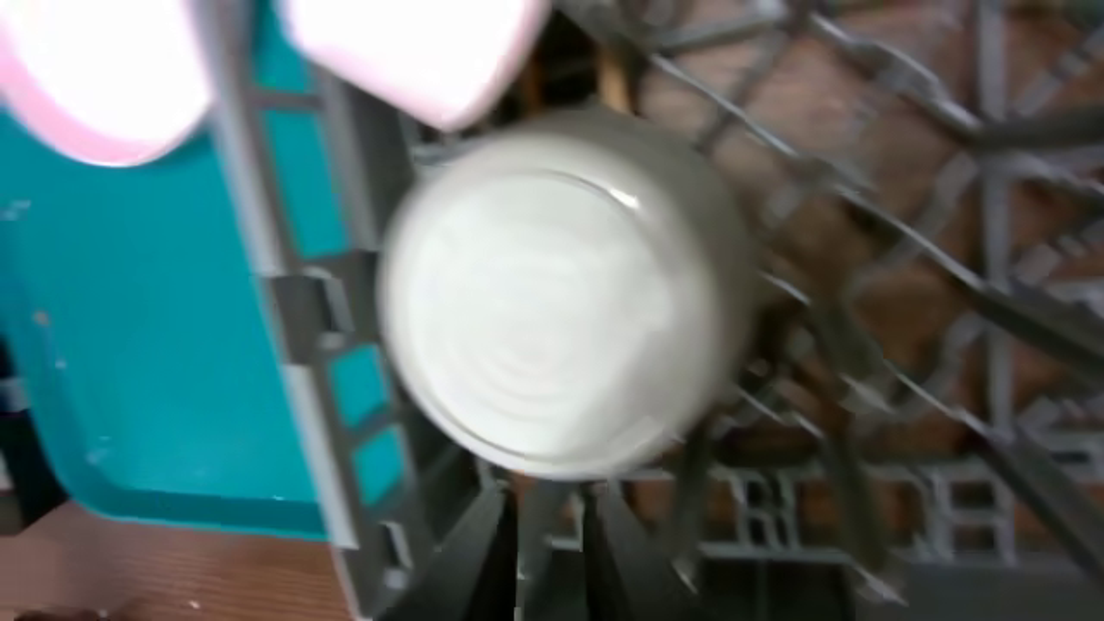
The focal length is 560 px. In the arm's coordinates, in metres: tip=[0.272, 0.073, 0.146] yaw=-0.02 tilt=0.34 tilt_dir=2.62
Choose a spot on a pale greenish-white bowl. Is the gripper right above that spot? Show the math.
Pale greenish-white bowl: at (561, 294)
Going straight down, the gripper lands at: (613, 385)
Gap right in the image ≈ -0.015 m
Gap up in the image ≈ 0.023 m
Image right, in the arm's axes = (cos(yaw), sin(yaw)) = (cos(-0.02), sin(-0.02)) = (1.000, -0.020)
Image up, in the arm's axes = (-sin(yaw), cos(yaw)) = (0.020, 1.000)
Move = gap right * image right + gap up * image up = -0.015 * (1.000, -0.020) + 0.023 * (0.020, 1.000) = (-0.015, 0.023) m
Target = tip + move = (0.272, 0.073) + (-0.015, 0.023) = (0.257, 0.096) m
Length of the move = sqrt((-0.015)^2 + 0.023^2) = 0.027 m
Lined up (within 0.02 m)? 0.027 >= 0.02, so no
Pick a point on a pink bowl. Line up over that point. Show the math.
Pink bowl: at (416, 54)
Going straight down, the gripper lands at: (613, 385)
Gap right in the image ≈ -0.055 m
Gap up in the image ≈ 0.084 m
Image right, in the arm's axes = (cos(yaw), sin(yaw)) = (cos(-0.02), sin(-0.02)) = (1.000, -0.020)
Image up, in the arm's axes = (-sin(yaw), cos(yaw)) = (0.020, 1.000)
Move = gap right * image right + gap up * image up = -0.055 * (1.000, -0.020) + 0.084 * (0.020, 1.000) = (-0.053, 0.085) m
Target = tip + move = (0.272, 0.073) + (-0.053, 0.085) = (0.219, 0.158) m
Length of the move = sqrt((-0.053)^2 + 0.085^2) = 0.100 m
Lined up already (within 0.02 m)? 0.100 >= 0.02, so no
